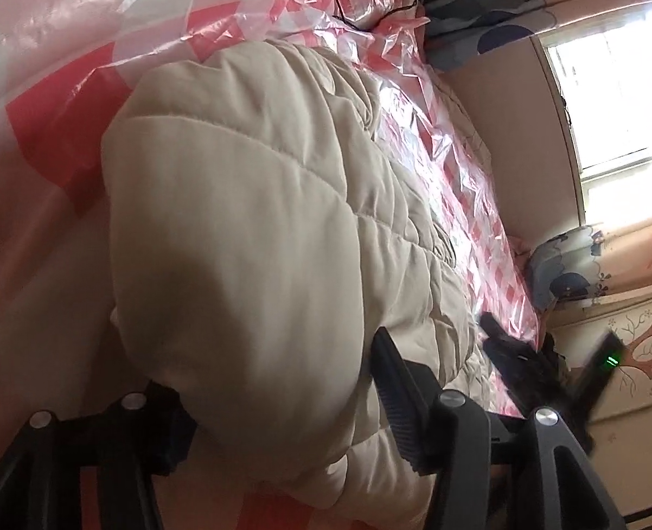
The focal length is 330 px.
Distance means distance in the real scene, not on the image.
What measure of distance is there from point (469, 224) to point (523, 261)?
775 millimetres

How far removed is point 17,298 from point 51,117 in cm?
6.1

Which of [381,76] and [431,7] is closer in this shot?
[381,76]

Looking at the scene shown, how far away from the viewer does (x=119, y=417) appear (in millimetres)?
66

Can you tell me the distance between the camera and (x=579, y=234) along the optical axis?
1160 millimetres

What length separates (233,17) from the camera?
0.553ft

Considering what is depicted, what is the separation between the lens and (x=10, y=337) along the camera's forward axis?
6.3 cm

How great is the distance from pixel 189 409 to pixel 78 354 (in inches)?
1.65

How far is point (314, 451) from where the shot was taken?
0.101 meters

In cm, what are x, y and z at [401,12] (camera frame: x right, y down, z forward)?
(18.5, -55.7, 57.5)

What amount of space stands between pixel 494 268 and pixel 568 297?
81.6cm

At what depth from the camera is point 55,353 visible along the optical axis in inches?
2.94

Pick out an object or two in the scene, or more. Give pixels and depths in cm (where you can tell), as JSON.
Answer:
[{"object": "bright window", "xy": [639, 90]}, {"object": "red-and-white checked plastic sheet", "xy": [37, 118], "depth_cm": 6.9}, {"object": "large cream quilted jacket", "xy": [269, 227]}]

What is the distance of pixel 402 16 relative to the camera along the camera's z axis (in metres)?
0.581

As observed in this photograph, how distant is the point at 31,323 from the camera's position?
0.228 feet

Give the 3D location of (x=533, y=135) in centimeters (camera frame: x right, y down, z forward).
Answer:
(79.1, -46.7, 100.6)

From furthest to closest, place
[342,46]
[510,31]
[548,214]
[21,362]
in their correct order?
[548,214] > [510,31] > [342,46] > [21,362]

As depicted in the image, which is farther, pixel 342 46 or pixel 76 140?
pixel 342 46
